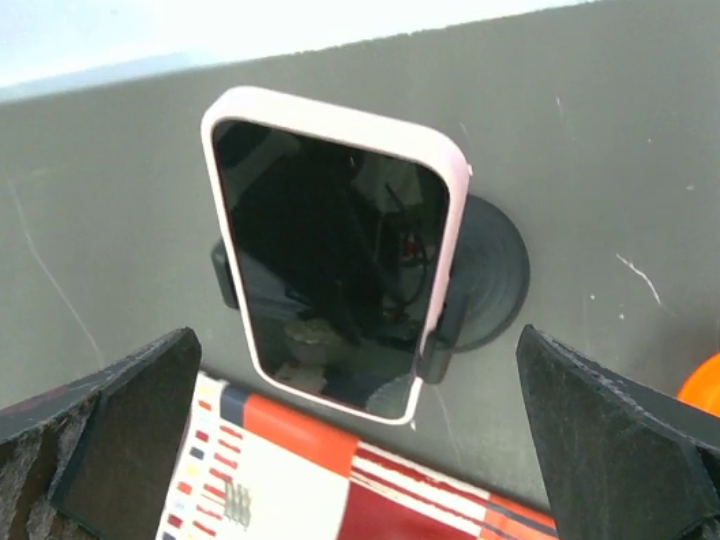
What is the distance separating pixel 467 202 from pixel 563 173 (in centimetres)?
7.0

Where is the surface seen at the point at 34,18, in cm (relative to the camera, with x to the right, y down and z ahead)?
(-29.3, -22.6, 48.1)

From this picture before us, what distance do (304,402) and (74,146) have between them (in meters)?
0.353

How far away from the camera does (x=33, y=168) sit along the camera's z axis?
1.792 ft

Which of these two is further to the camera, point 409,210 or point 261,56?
point 261,56

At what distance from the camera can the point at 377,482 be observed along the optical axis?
36.3 centimetres

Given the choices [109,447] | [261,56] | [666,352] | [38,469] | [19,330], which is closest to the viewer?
[38,469]

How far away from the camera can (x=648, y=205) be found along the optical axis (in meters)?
0.343

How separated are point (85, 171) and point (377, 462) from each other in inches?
15.43

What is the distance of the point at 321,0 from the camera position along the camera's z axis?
17.33 inches

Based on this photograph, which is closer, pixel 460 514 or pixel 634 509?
pixel 634 509

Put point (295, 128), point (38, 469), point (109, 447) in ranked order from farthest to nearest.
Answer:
1. point (295, 128)
2. point (109, 447)
3. point (38, 469)

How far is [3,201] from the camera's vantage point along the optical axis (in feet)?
1.815

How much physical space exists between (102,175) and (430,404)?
1.225ft

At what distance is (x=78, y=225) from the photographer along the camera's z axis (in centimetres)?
51.1

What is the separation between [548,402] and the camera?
4.90 inches

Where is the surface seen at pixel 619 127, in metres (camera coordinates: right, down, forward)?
(0.177, -0.097, 0.357)

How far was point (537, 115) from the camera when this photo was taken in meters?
0.378

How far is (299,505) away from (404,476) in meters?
0.087

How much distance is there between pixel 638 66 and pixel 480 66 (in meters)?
0.109

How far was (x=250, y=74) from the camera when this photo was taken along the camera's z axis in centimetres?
47.0

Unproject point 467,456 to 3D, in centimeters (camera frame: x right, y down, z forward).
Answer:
(7.2, 12.5, 35.8)
